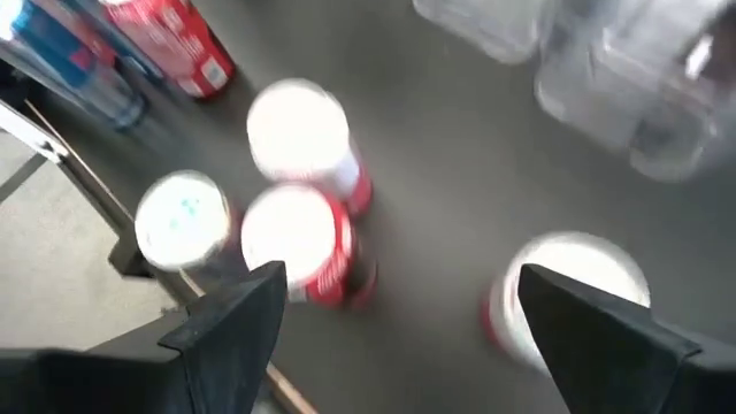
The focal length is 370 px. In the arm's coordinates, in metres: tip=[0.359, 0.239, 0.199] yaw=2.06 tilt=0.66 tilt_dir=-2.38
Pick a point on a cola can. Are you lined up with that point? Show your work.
Cola can: at (297, 234)
Spot straight below the gripper: (432, 300)
Error right in the image ≈ -0.070 m
Error up in the image ≈ 0.033 m
Image right, in the arm's axes = (cos(yaw), sin(yaw)) = (cos(2.06), sin(2.06)) = (-0.470, 0.883)
Image up, in the arm's axes = (-sin(yaw), cos(yaw)) = (-0.883, -0.470)
Move = error right × image right + error up × image up = -0.070 × (-0.470, 0.883) + 0.033 × (-0.883, -0.470) = (0.004, -0.077) m
Goal = tip + move = (0.359, 0.239) + (0.004, -0.077) = (0.363, 0.162) m
Distance to move = √(0.004² + (-0.077)²) = 0.077 m
Lined up (within 0.02 m)? 0.077 ≥ 0.02, so no
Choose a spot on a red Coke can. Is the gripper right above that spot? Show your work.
Red Coke can: at (165, 27)
Spot straight below the gripper: (432, 300)
Error right in the image ≈ -0.213 m
Error up in the image ≈ 0.224 m
Image right, in the arm's axes = (cos(yaw), sin(yaw)) = (cos(2.06), sin(2.06)) = (-0.470, 0.883)
Image up, in the arm's axes = (-sin(yaw), cos(yaw)) = (-0.883, -0.470)
Move = error right × image right + error up × image up = -0.213 × (-0.470, 0.883) + 0.224 × (-0.883, -0.470) = (-0.098, -0.293) m
Goal = tip + move = (0.359, 0.239) + (-0.098, -0.293) = (0.261, -0.054) m
Distance to move = √((-0.098)² + (-0.293)²) = 0.309 m
Lined up (within 0.02 m)? 0.309 ≥ 0.02, so no
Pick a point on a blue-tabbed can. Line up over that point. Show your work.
Blue-tabbed can: at (62, 62)
Spot straight below the gripper: (432, 300)
Error right in the image ≈ -0.314 m
Error up in the image ≈ 0.202 m
Image right, in the arm's axes = (cos(yaw), sin(yaw)) = (cos(2.06), sin(2.06)) = (-0.470, 0.883)
Image up, in the arm's axes = (-sin(yaw), cos(yaw)) = (-0.883, -0.470)
Move = error right × image right + error up × image up = -0.314 × (-0.470, 0.883) + 0.202 × (-0.883, -0.470) = (-0.031, -0.372) m
Goal = tip + move = (0.359, 0.239) + (-0.031, -0.372) = (0.328, -0.133) m
Distance to move = √((-0.031)² + (-0.372)²) = 0.373 m
Already lined up (within 0.02 m)? 0.373 ≥ 0.02, so no
